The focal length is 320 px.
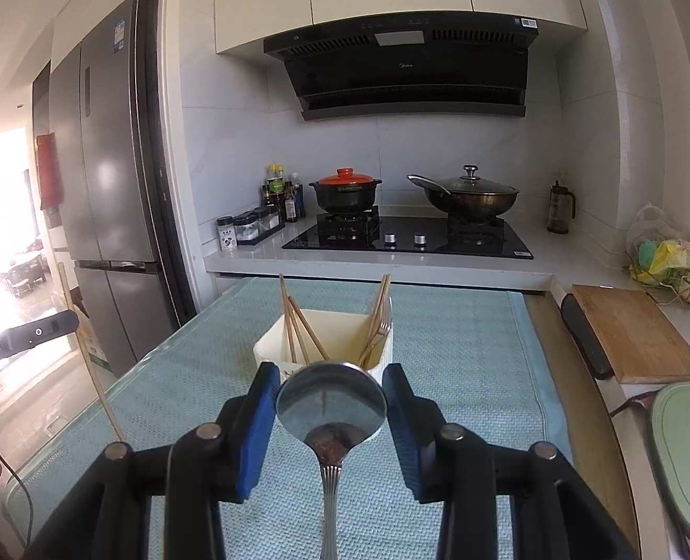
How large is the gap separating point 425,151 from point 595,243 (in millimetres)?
741

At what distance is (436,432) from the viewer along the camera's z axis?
74 millimetres

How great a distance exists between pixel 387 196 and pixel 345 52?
0.619 meters

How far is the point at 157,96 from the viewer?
28.15 inches

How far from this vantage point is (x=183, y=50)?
0.724 meters

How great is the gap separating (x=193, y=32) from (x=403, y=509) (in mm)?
1300

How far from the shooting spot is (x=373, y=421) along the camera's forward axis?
0.358 ft

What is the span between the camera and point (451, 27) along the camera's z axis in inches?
26.99

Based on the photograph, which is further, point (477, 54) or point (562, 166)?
point (562, 166)

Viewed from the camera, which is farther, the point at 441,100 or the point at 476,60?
the point at 441,100

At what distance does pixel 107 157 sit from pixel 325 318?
1071 millimetres

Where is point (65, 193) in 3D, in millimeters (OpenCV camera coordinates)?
(-1339, -431, 1063)

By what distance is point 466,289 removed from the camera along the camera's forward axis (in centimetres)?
75.6

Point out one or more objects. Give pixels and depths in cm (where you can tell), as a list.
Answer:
- fridge (109, 159): 88.2 cm
- cutting board (632, 331)
- red-lidded pot (345, 190): 100.7 cm
- holder (272, 347): 41.4 cm
- metal spoon (331, 403): 11.1 cm
- wok (470, 196): 84.1 cm

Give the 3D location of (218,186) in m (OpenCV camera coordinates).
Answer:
(-0.434, -0.326, 1.021)

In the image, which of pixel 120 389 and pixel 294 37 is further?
pixel 294 37

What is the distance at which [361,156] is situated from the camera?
1.276 metres

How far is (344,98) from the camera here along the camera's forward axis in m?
1.103
